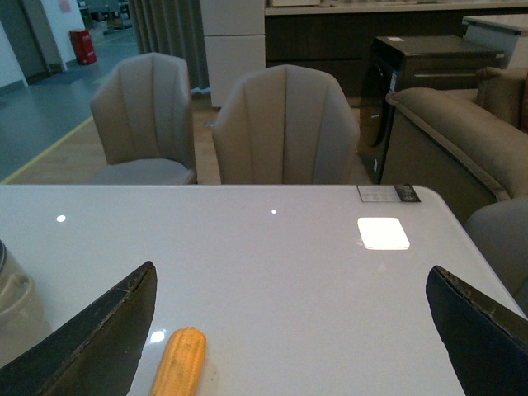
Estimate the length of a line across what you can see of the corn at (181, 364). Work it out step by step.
Actual size: about 4.7 cm
Endpoints: (162, 358), (199, 370)
Apparent size = sqrt((199 - 162)^2 + (370 - 358)^2) = 39 px
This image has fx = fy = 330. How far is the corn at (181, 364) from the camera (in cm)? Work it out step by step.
Distance from the camera = focal length * actual size / apparent size = 330 * 4.7 / 39 = 39.8 cm
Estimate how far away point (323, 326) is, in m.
0.484
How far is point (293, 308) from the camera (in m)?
0.512
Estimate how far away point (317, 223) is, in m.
0.704
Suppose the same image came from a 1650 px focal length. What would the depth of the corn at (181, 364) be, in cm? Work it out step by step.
Distance from the camera = focal length * actual size / apparent size = 1650 * 4.7 / 39 = 198.8 cm
